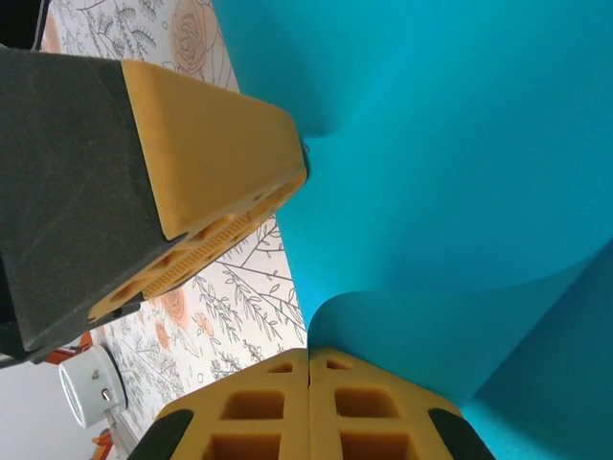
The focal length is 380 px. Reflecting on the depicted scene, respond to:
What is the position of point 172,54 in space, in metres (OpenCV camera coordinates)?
(-0.055, -0.071, 0.152)

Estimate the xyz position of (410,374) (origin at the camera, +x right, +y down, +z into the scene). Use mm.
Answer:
(22, 31, 81)

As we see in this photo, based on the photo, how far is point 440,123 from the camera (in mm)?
75

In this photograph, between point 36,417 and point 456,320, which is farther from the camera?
point 36,417

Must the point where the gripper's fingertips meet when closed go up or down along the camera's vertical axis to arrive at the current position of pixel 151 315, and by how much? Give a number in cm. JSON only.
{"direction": "down", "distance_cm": 2.8}

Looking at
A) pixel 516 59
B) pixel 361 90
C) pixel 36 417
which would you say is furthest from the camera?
pixel 36 417

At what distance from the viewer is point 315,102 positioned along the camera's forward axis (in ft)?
0.324

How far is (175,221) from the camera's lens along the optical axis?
0.230 feet

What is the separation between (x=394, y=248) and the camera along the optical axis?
90 mm

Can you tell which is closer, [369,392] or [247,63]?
[369,392]

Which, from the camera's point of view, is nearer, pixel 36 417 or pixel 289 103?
pixel 289 103

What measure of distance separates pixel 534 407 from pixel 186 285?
0.171 m

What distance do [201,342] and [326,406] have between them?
0.524 feet

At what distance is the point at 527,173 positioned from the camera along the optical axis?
0.065 metres

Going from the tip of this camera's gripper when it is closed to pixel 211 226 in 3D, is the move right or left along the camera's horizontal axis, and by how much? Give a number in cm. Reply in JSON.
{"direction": "left", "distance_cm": 2.3}

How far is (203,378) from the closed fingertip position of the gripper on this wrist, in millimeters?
152

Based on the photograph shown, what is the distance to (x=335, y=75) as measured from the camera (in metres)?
0.091

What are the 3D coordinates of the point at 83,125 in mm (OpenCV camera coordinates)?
(-42, -20, 71)

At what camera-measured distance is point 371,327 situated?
89 mm

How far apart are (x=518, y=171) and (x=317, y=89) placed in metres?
0.053

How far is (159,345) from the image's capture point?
0.907ft

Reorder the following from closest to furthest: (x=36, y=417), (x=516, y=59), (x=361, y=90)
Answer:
1. (x=516, y=59)
2. (x=361, y=90)
3. (x=36, y=417)

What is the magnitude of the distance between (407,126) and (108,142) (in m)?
0.060

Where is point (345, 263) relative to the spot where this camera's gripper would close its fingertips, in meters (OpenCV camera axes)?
(0.010, -0.025, 0.010)

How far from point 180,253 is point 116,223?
0.020m

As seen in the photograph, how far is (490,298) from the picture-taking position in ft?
0.242
